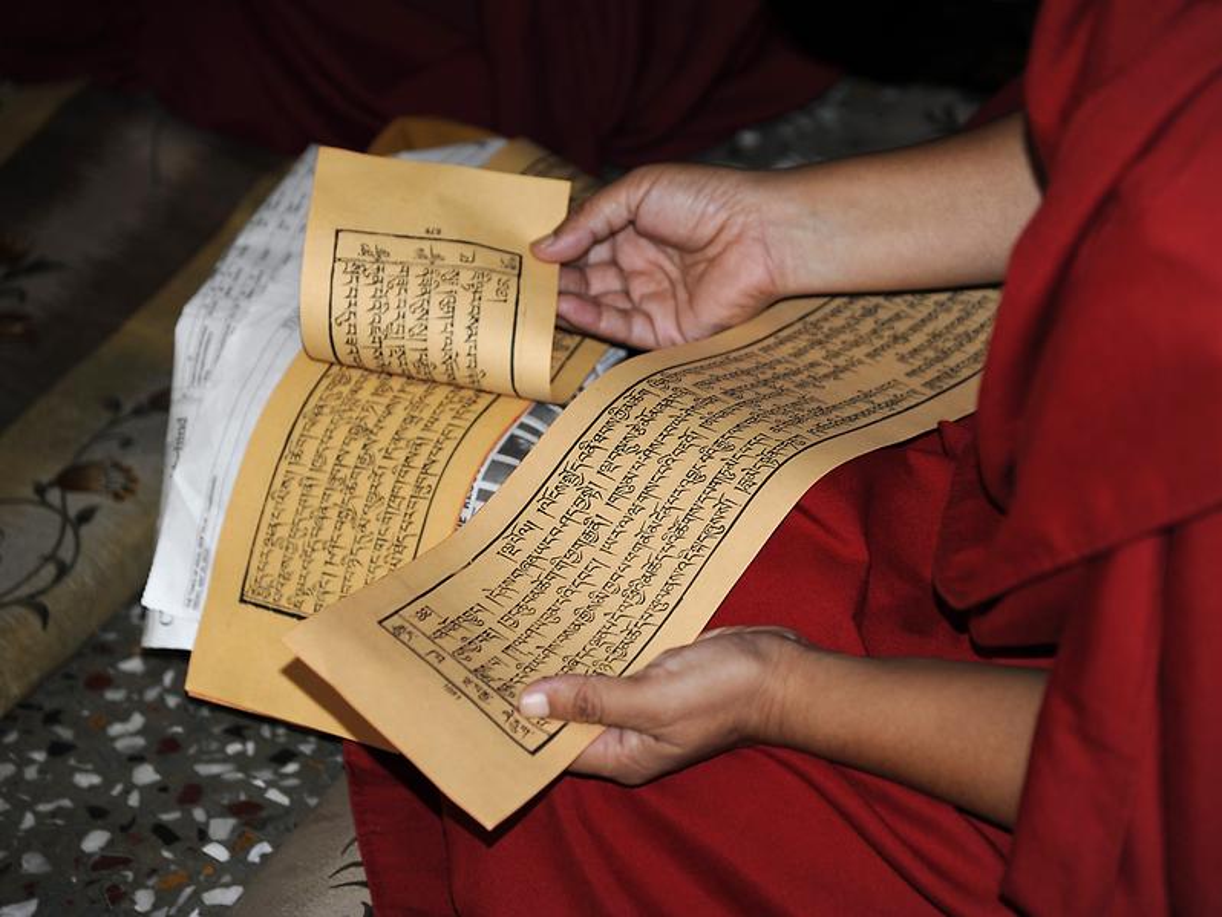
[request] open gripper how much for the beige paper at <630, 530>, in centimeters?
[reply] Around 10.7 centimetres.
